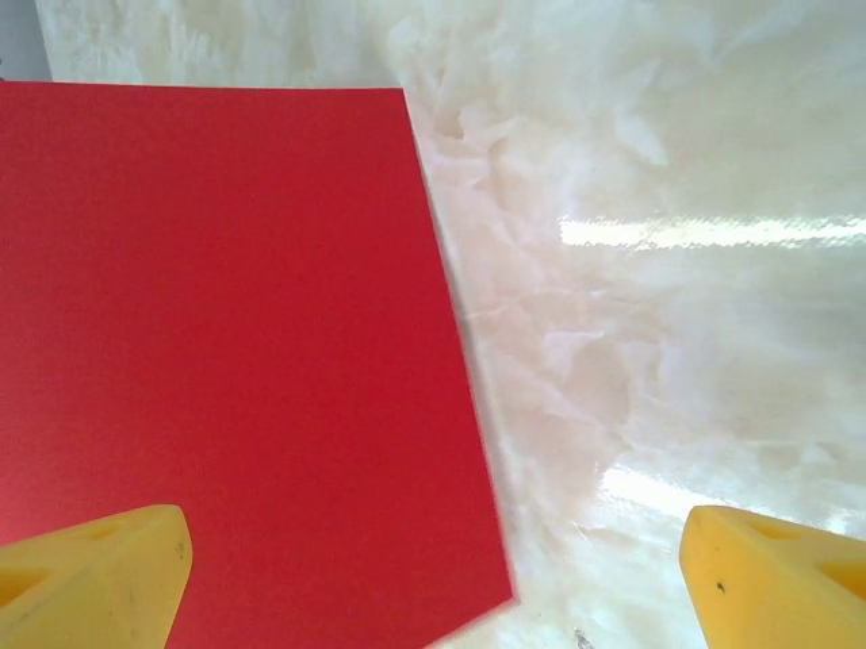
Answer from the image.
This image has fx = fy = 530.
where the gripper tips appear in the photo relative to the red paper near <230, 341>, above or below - below
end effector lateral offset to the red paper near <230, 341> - left by 5.9 centimeters
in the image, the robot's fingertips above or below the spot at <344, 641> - above
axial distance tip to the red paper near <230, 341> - 6.9 centimeters
